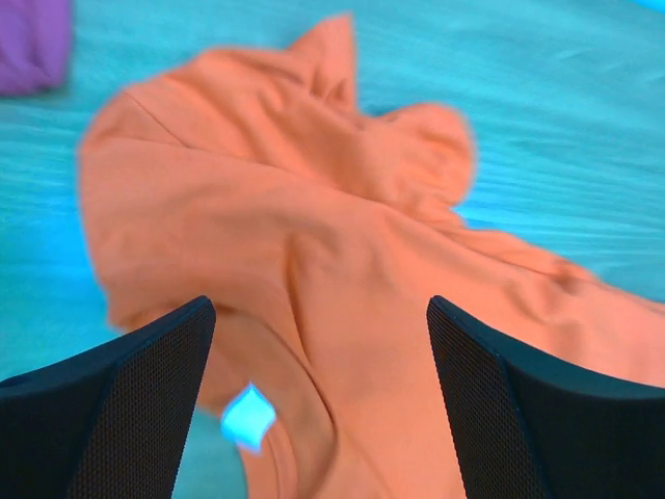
Verify: point (x=183, y=20) has smaller depth from the camera than point (x=502, y=132).
A) No B) Yes

B)

Verify: point (x=140, y=143) has smaller depth from the camera than point (x=421, y=367).
A) Yes B) No

A)

Verify: point (x=459, y=430) has smaller depth from the camera than point (x=525, y=132).
A) Yes B) No

A)

Tell me the distance between point (x=633, y=204) and point (x=140, y=143).
A) 99.2 centimeters B) 36.9 centimeters C) 60.5 centimeters

B)

How distant is point (x=421, y=367) from point (x=525, y=132)?
A) 74.1 centimeters B) 18.7 centimeters C) 37.2 centimeters D) 147.7 centimeters

B)

How far off is point (x=633, y=204) from whoever took this picture?
A) 142.6 centimeters B) 68.8 centimeters C) 33.2 centimeters

C)

How far is point (x=502, y=132) away from point (x=459, y=430)?
A) 25.4 centimeters B) 56.4 centimeters C) 37.9 centimeters

A)

